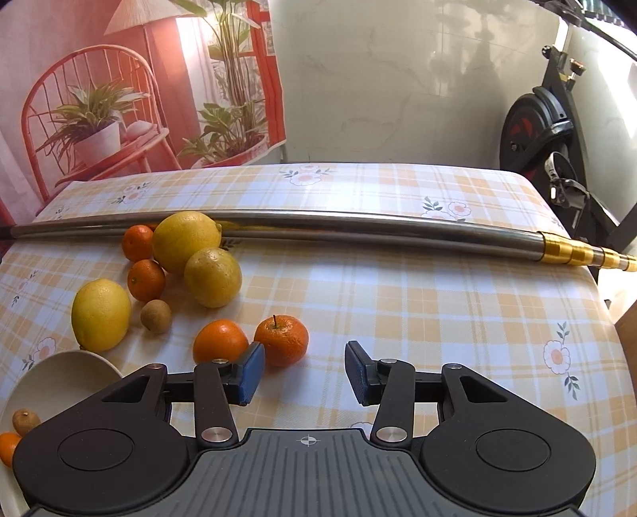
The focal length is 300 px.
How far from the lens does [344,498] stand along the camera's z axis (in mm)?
41

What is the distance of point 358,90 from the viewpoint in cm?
105.8

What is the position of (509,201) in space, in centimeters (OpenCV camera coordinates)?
(25.4, -9.6, 29.9)

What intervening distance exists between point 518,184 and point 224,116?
0.900m

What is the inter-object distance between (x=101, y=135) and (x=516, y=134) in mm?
1375

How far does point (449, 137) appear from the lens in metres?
1.130

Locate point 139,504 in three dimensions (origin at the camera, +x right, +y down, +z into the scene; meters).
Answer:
(-0.029, 0.039, 0.034)

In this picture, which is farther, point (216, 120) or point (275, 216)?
point (216, 120)

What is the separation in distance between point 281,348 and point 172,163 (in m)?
0.860

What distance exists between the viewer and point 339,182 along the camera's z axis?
13.62 inches

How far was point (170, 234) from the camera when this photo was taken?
23.1 centimetres

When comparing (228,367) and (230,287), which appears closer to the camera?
(228,367)

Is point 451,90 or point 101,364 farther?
point 451,90

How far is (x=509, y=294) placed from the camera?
0.690 ft

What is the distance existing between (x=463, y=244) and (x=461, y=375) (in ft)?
0.622

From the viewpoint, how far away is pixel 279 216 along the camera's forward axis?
262mm

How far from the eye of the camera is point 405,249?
256 millimetres

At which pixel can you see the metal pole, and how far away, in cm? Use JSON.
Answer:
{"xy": [358, 227], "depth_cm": 25.0}
